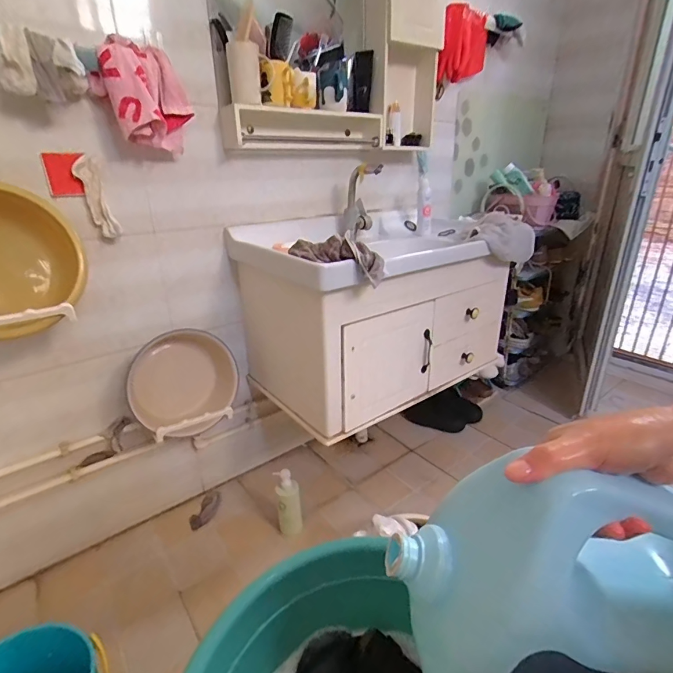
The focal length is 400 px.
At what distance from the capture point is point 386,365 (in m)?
1.109

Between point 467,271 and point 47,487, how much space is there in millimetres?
1326

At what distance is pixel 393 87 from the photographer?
1292mm

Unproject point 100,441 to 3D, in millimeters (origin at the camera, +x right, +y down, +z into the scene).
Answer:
(-647, 287, 1102)

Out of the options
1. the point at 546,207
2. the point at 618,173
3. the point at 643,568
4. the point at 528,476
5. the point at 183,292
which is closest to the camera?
the point at 528,476

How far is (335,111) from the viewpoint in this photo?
118.9 centimetres

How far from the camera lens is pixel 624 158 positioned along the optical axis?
1482mm

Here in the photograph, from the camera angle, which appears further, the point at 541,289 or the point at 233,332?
the point at 541,289

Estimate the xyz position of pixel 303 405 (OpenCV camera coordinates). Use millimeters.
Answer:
(-91, 187, 1094)

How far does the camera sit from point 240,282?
1170 millimetres

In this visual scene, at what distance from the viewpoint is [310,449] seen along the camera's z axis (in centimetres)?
157.4

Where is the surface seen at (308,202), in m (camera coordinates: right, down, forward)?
(-0.092, -0.440, 1.316)

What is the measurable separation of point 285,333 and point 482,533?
0.863 meters

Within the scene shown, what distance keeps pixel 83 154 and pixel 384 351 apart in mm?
845

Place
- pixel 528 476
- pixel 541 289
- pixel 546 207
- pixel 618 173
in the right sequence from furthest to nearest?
pixel 541 289
pixel 546 207
pixel 618 173
pixel 528 476

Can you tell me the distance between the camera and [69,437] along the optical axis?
1.081m

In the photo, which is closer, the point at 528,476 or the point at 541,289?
the point at 528,476

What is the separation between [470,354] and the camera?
4.314 feet

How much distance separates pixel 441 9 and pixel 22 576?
80.64 inches

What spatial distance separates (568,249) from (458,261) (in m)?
1.084

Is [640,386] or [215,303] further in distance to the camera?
[640,386]

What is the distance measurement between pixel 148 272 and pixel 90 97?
0.401m

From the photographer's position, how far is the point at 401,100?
1.348 metres
